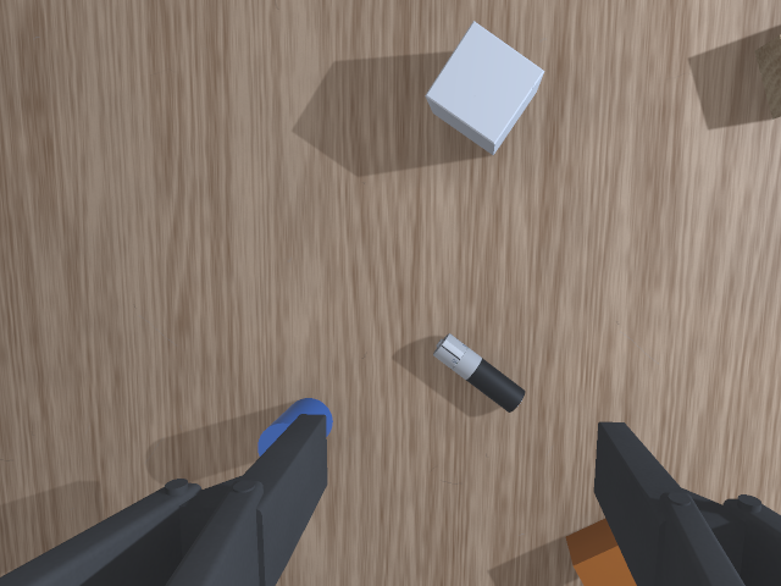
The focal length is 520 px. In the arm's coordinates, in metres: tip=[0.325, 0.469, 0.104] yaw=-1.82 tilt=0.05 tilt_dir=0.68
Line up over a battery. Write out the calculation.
Battery: at (478, 372)
Going straight down, the gripper lands at: (469, 368)
Error right in the picture ≈ 0.005 m
Error up in the picture ≈ -0.002 m
Picture right, in the arm's axes = (cos(yaw), sin(yaw)) = (cos(-1.82), sin(-1.82)) = (-0.247, -0.969)
Picture up, in the arm's axes = (-sin(yaw), cos(yaw)) = (0.969, -0.247)
Move = error right * picture right + error up * picture up = 0.005 * (-0.247, -0.969) + (-0.002) * (0.969, -0.247) = (-0.003, -0.004) m
Goal = tip + move = (0.325, 0.469) + (-0.003, -0.004) = (0.322, 0.465) m
Length of the move = sqrt((-0.003)^2 + (-0.004)^2) = 0.005 m
Lined up already (within 0.02 m)? 0.005 < 0.02, so yes
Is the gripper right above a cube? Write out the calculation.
Cube: at (598, 557)
Going straight down, the gripper lands at: (469, 368)
Error right in the picture ≈ 0.067 m
Error up in the picture ≈ -0.091 m
Picture right, in the arm's axes = (cos(yaw), sin(yaw)) = (cos(-1.82), sin(-1.82)) = (-0.247, -0.969)
Picture up, in the arm's axes = (-sin(yaw), cos(yaw)) = (0.969, -0.247)
Move = error right * picture right + error up * picture up = 0.067 * (-0.247, -0.969) + (-0.091) * (0.969, -0.247) = (-0.105, -0.042) m
Goal = tip + move = (0.325, 0.469) + (-0.105, -0.042) = (0.220, 0.427) m
Length of the move = sqrt((-0.105)^2 + (-0.042)^2) = 0.113 m
Lined up (within 0.02 m)? 0.113 >= 0.02, so no
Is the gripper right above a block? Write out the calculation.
Block: at (483, 88)
Going straight down, the gripper lands at: (469, 368)
Error right in the picture ≈ 0.003 m
Error up in the picture ≈ 0.130 m
Picture right, in the arm's axes = (cos(yaw), sin(yaw)) = (cos(-1.82), sin(-1.82)) = (-0.247, -0.969)
Picture up, in the arm's axes = (-sin(yaw), cos(yaw)) = (0.969, -0.247)
Move = error right * picture right + error up * picture up = 0.003 * (-0.247, -0.969) + 0.130 * (0.969, -0.247) = (0.125, -0.035) m
Goal = tip + move = (0.325, 0.469) + (0.125, -0.035) = (0.450, 0.434) m
Length of the move = sqrt(0.125^2 + (-0.035)^2) = 0.130 m
Lined up (within 0.02 m)? 0.130 >= 0.02, so no
